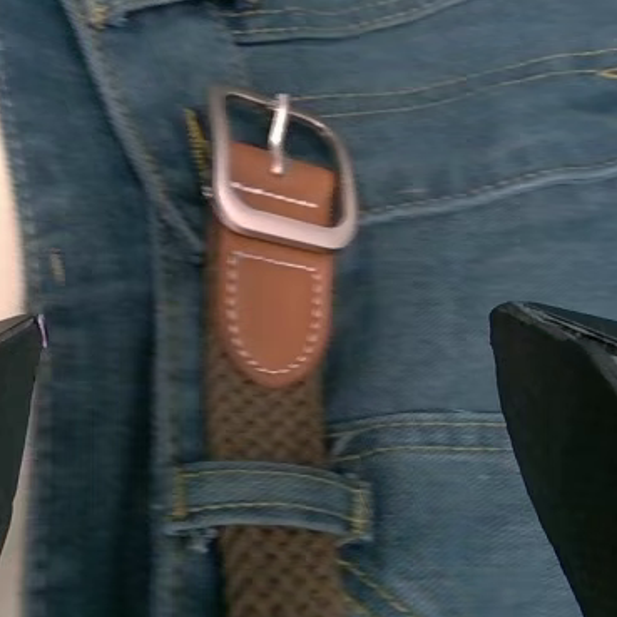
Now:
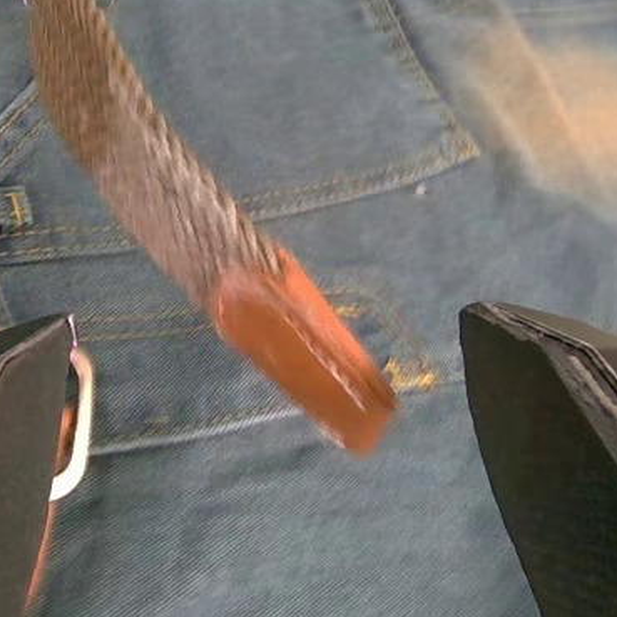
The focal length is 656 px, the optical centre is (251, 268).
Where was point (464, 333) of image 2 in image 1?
on the gripper
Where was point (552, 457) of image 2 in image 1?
on the gripper
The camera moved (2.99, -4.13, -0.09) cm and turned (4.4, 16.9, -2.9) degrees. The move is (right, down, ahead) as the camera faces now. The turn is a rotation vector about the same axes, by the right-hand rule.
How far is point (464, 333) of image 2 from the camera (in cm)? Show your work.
Match in image 1: it moves with the camera, so can't triangulate
Estimated depth ~ 10.3 cm
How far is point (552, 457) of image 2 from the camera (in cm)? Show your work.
Match in image 1: it moves with the camera, so can't triangulate
Estimated depth ~ 7.3 cm
